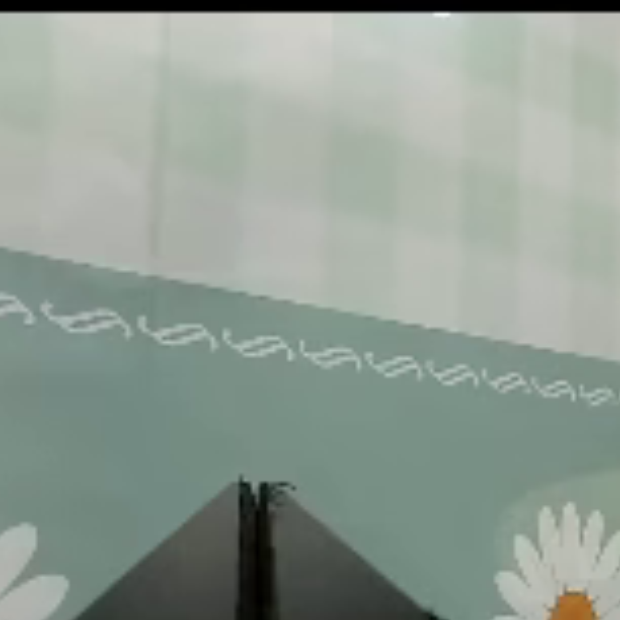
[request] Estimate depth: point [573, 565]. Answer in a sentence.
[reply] Point [573, 565] appears at a camera distance of 0.455 m.
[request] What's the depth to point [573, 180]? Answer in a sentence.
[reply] Measured from the camera, point [573, 180] is 0.484 m away.
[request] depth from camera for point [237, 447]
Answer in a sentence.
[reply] Measured from the camera, point [237, 447] is 0.342 m away.
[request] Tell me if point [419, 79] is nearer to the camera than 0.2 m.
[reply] No
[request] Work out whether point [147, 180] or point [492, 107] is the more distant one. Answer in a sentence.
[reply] Comparing point [147, 180] with point [492, 107], the object at greater depth is point [492, 107].
